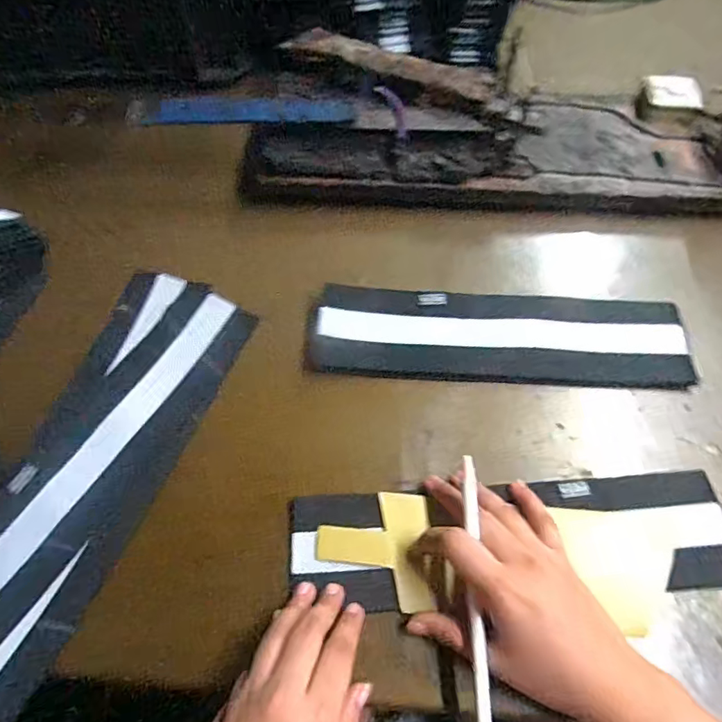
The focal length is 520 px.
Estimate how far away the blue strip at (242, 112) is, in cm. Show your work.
Edge pixels: (129, 111), (356, 111)
Actual size ≈ 22.1 cm
Apparent size = 356 - 129 = 227 px
Depth = focal length · actual size / apparent size = 520 · 22.1 / 227 = 50.6 cm
